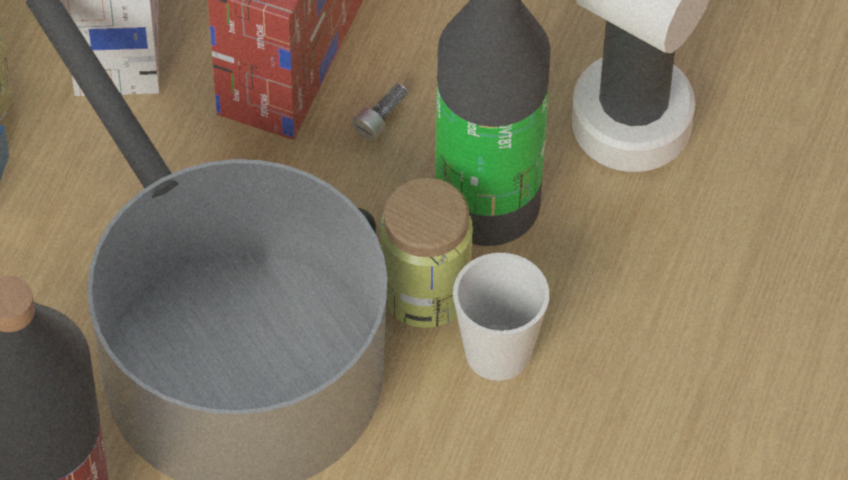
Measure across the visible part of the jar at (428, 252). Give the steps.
Actual size ≈ 6.0 cm
Endpoints: (383, 252), (471, 252)
Apparent size = 471 - 383 = 88 px
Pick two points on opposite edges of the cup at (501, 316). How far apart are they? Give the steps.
Actual size ≈ 6.2 cm
Endpoints: (454, 302), (539, 328)
Apparent size = sqrt((539 - 454)^2 + (328 - 302)^2) = 89 px
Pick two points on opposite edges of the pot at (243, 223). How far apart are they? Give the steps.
Actual size ≈ 17.7 cm
Endpoints: (94, 254), (351, 202)
Apparent size = sqrt((351 - 94)^2 + (254 - 202)^2) = 262 px
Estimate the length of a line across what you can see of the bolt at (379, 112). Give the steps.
Actual size ≈ 4.9 cm
Endpoints: (359, 133), (404, 88)
Apparent size = sqrt((404 - 359)^2 + (133 - 88)^2) = 64 px
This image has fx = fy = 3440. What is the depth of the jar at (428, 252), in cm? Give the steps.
Distance from the camera = focal length * actual size / apparent size = 3440 * 6.0 / 88 = 234.5 cm
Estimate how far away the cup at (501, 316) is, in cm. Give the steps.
Distance from the camera = focal length * actual size / apparent size = 3440 * 6.2 / 89 = 239.6 cm
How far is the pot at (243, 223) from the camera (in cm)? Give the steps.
Distance from the camera = focal length * actual size / apparent size = 3440 * 17.7 / 262 = 232.4 cm
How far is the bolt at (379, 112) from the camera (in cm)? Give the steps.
Distance from the camera = focal length * actual size / apparent size = 3440 * 4.9 / 64 = 263.4 cm
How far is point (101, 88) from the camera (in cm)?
236.1
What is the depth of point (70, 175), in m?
2.48
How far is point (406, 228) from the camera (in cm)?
232.8
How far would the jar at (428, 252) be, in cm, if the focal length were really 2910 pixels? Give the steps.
Distance from the camera = focal length * actual size / apparent size = 2910 * 6.0 / 88 = 198.4 cm
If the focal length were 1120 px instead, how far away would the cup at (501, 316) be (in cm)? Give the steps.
Distance from the camera = focal length * actual size / apparent size = 1120 * 6.2 / 89 = 78.0 cm
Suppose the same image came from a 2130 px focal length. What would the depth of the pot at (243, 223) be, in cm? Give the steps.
Distance from the camera = focal length * actual size / apparent size = 2130 * 17.7 / 262 = 143.9 cm
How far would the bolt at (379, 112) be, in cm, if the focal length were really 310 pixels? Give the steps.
Distance from the camera = focal length * actual size / apparent size = 310 * 4.9 / 64 = 23.7 cm
